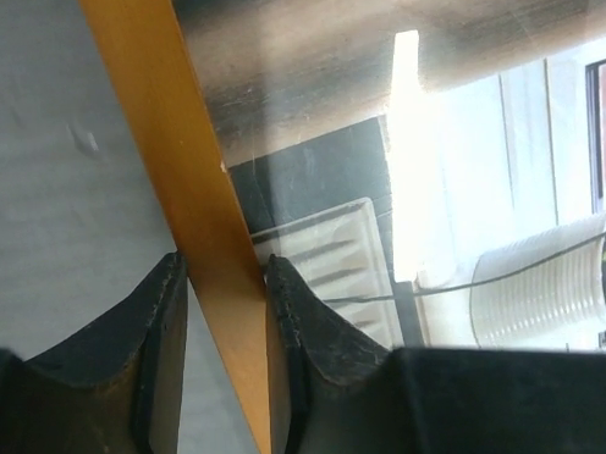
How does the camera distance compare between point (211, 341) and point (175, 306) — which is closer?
point (175, 306)

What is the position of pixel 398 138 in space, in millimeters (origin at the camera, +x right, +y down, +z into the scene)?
(27, -25, 155)

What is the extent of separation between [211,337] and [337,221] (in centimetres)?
5.2

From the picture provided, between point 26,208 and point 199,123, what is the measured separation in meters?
0.058

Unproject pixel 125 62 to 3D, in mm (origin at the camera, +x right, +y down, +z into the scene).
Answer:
(-42, -39, 120)

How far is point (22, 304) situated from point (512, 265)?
158 mm

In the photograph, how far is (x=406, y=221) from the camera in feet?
0.549

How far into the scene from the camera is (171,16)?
0.117 meters

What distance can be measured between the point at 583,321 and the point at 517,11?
0.379 ft

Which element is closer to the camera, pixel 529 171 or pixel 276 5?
pixel 276 5

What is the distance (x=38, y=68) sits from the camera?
127mm

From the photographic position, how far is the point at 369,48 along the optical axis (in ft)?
0.462

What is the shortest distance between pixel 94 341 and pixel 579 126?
150 millimetres

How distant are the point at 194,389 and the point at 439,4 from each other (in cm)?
14.1

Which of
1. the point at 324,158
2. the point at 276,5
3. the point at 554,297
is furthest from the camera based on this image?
the point at 554,297

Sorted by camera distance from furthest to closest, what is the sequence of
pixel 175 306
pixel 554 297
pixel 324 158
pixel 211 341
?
pixel 554 297 > pixel 211 341 > pixel 324 158 > pixel 175 306

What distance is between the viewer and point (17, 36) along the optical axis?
4.85 inches

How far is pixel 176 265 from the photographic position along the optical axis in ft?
0.429

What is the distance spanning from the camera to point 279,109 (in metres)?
0.144

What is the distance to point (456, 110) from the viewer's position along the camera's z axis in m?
0.154

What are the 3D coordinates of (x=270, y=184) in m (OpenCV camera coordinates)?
(-0.010, -0.012, 0.154)

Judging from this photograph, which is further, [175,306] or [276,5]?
[276,5]

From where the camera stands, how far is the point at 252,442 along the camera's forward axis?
195 millimetres
